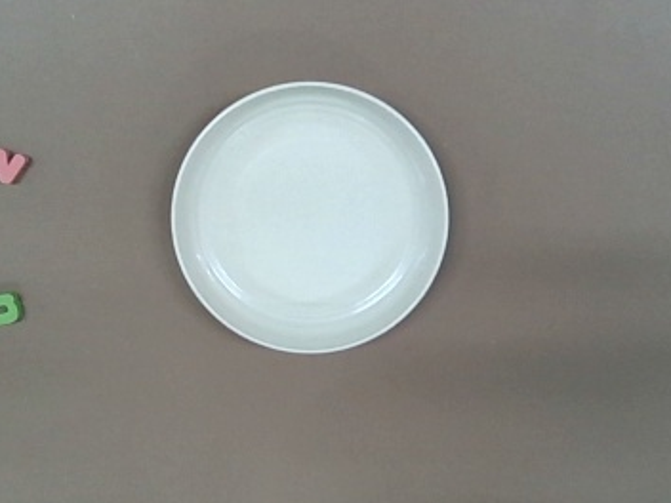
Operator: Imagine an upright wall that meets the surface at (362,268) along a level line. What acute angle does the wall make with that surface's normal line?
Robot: 3°
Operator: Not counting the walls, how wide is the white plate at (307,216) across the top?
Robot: 19 cm
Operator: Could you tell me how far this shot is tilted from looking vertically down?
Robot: 14°
